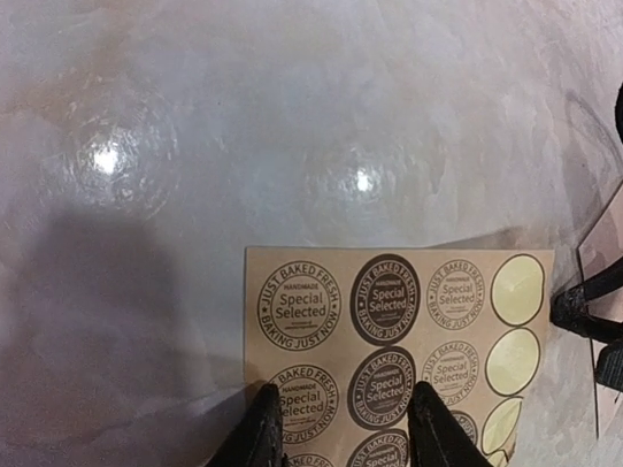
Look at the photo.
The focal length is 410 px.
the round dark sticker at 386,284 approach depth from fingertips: 3 centimeters
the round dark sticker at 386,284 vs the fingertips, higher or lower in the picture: higher
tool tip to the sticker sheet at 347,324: 2 centimeters
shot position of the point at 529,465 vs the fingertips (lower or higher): lower
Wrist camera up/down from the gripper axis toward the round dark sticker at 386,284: up
